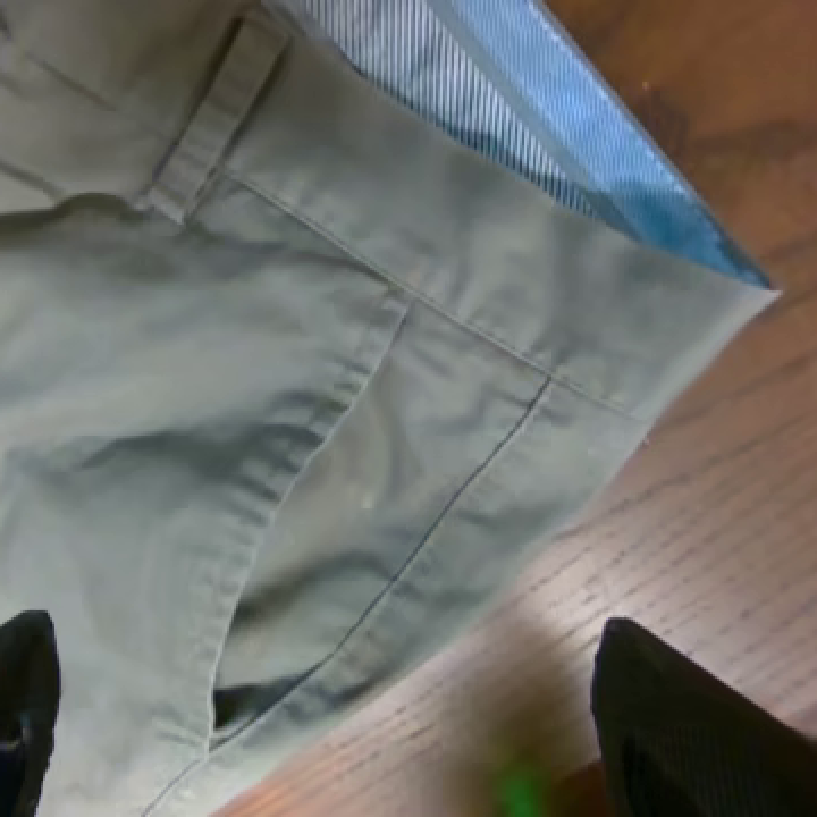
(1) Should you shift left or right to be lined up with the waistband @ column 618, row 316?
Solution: right
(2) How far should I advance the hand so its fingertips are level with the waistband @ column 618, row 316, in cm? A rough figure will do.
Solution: Close to 11 cm.
